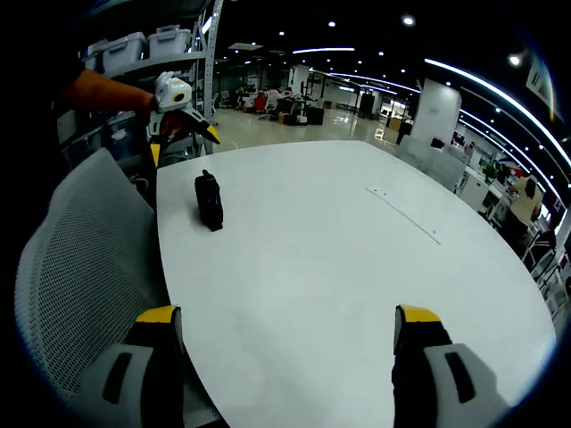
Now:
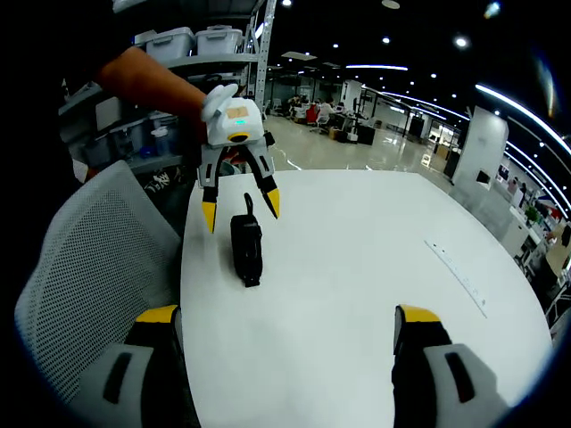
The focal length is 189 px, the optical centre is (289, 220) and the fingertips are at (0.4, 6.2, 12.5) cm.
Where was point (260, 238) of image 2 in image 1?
[218, 190]
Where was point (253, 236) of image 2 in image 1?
[213, 188]
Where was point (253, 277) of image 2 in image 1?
[216, 223]
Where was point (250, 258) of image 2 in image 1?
[212, 203]
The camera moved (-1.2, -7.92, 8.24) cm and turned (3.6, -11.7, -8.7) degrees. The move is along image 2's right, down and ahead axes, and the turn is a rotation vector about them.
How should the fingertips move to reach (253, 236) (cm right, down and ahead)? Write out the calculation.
Match in image 1: (213, 188)
Lens distortion: too large to triangulate
Depth ~ 27.8 cm
Right of the camera = (x - centre x) * depth / focal length = (253 - 289) * 27.8 / 189 = -5.3 cm
Down from the camera = (y - centre y) * depth / focal length = (236 - 220) * 27.8 / 189 = 2.4 cm
From the fingertips = (right, down, depth) - fingertips = (-5.3, 2.4, 27.8) - (0.4, 6.2, 12.5) = (-5.7, -3.8, 15.3) cm
Between the fingers? no
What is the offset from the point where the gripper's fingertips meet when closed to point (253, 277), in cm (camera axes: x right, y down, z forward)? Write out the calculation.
Match in image 1: (216, 223)
Lens distortion: too large to triangulate
Depth ~ 28.7 cm
Right of the camera ~ -5.6 cm
Down from the camera ~ 9.2 cm
From the fingertips = (right, down, depth) - fingertips = (-5.6, 9.2, 28.7) - (0.4, 6.2, 12.5) = (-6.0, 3.0, 16.2) cm
Between the fingers? no
